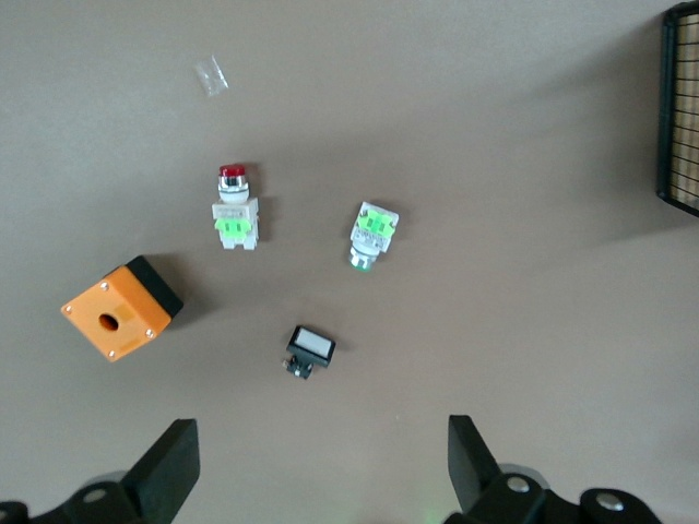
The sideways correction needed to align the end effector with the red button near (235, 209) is 0.10 m to the left.
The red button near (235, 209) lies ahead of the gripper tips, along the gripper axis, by 0.25 m.
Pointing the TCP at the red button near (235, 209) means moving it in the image up.
